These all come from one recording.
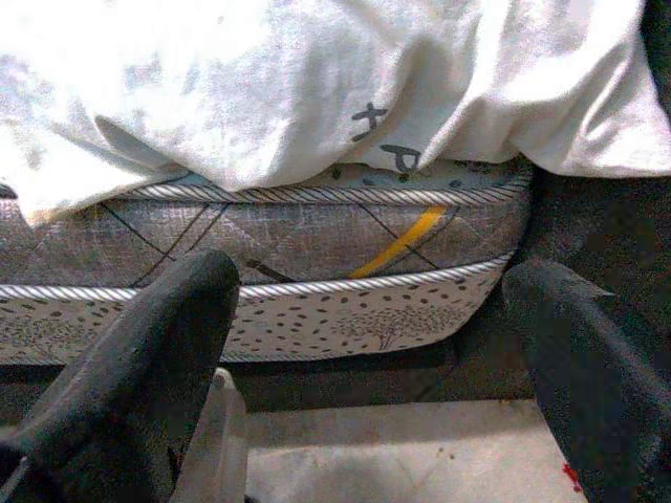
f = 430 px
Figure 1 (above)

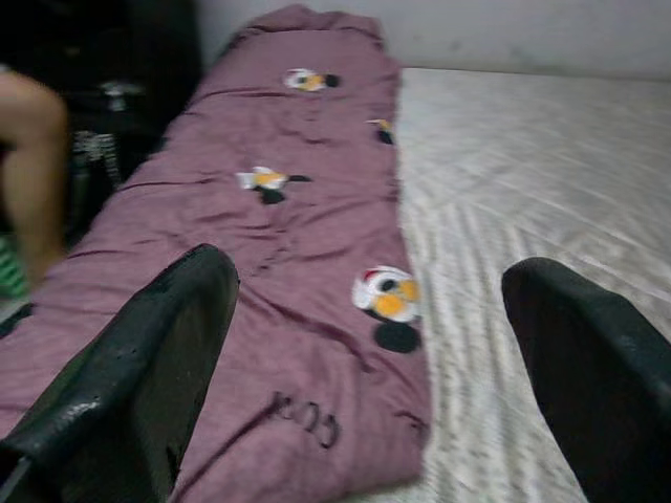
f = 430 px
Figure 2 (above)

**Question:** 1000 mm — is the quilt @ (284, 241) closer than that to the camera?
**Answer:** Yes.

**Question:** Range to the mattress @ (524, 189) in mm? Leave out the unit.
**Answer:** 775

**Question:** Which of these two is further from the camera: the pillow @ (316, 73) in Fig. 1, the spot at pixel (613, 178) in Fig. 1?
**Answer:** spot at pixel (613, 178) in Fig. 1

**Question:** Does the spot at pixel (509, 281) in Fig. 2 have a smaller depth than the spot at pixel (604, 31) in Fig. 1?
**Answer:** Yes.

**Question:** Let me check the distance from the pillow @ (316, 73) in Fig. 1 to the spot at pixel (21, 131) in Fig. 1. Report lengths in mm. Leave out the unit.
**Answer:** 148

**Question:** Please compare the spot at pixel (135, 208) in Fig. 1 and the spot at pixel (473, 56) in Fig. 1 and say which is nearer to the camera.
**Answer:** spot at pixel (473, 56) in Fig. 1

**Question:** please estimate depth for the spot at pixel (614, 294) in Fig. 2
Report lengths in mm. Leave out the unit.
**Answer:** 76

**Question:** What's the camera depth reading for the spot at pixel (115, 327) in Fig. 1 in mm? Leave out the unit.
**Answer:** 66

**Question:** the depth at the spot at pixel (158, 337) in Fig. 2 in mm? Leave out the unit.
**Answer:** 63

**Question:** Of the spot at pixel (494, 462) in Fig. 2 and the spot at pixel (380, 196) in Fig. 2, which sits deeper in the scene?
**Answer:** spot at pixel (380, 196) in Fig. 2

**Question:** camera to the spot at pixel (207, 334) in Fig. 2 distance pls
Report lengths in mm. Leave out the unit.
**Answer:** 83

